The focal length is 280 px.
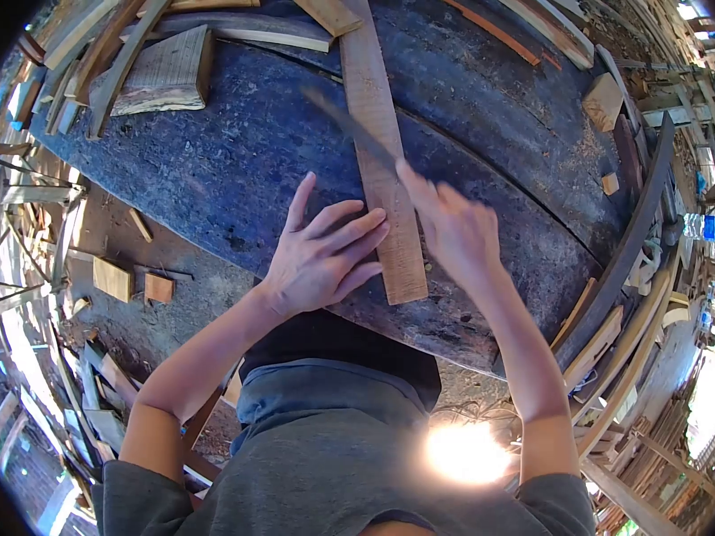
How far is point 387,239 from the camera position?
1.024 ft

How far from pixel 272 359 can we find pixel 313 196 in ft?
0.85

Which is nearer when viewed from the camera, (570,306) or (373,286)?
(373,286)

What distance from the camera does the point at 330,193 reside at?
0.31 m

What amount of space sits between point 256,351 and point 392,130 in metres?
0.38

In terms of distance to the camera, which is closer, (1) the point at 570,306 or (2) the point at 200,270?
(1) the point at 570,306

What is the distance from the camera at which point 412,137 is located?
0.31m

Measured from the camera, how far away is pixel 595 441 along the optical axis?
354 mm

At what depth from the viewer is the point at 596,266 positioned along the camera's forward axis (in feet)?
1.22

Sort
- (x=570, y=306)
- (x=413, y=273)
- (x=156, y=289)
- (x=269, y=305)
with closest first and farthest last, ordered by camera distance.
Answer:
(x=269, y=305), (x=413, y=273), (x=570, y=306), (x=156, y=289)

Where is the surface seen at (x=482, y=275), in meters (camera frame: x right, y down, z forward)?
(0.130, 0.007, 0.266)

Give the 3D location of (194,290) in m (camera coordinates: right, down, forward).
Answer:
(-0.666, 0.091, 0.976)

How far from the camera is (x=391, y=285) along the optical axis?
1.055 ft

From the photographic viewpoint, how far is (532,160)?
32.5cm

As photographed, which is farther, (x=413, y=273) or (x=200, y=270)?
(x=200, y=270)

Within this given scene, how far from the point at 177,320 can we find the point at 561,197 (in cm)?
132.1

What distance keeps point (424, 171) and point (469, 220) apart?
0.10m

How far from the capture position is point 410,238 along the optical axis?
1.031ft

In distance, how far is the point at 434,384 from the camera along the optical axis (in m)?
0.43

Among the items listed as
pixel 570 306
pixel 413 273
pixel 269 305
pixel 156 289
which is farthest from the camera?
pixel 156 289

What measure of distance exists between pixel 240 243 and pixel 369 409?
0.26 metres

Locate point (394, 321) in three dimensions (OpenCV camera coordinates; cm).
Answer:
(4.7, 6.8, 34.6)

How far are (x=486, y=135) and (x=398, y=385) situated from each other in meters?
0.38
